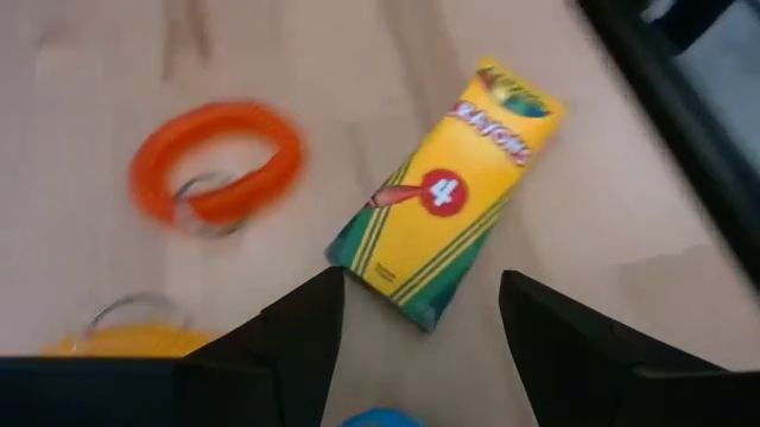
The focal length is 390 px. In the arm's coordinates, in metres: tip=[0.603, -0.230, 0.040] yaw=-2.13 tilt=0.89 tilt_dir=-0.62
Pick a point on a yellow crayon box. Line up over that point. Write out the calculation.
Yellow crayon box: pixel (445, 195)
Spot straight below the gripper: (418, 284)
Offset right in the image ≈ 0.008 m
Offset up in the image ≈ 0.026 m
Image right, in the arm's axes = (cos(yaw), sin(yaw)) = (cos(-2.13), sin(-2.13)) = (-0.531, -0.848)
Image up, in the arm's axes = (-sin(yaw), cos(yaw)) = (0.848, -0.531)
Move = offset right × image right + offset up × image up = 0.008 × (-0.531, -0.848) + 0.026 × (0.848, -0.531) = (0.018, -0.021) m
New position = tip + move = (0.603, -0.230) + (0.018, -0.021) = (0.621, -0.251) m
Distance to move = √(0.018² + (-0.021)²) = 0.028 m
Lined up before moving (within 0.02 m)? 0.028 ≥ 0.02, so no
